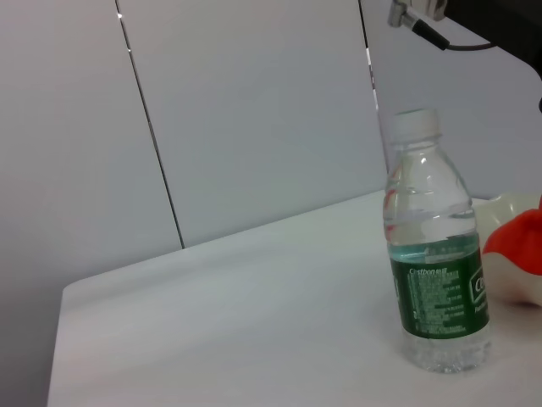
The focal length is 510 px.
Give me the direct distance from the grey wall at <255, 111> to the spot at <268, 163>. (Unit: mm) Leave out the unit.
90
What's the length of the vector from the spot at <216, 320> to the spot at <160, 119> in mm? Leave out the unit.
403
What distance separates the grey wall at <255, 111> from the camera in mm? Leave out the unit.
860
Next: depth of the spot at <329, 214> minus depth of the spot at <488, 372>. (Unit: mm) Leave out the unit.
523
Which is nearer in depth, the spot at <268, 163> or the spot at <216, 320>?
spot at <216, 320>
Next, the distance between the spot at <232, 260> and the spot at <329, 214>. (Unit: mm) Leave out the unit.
221
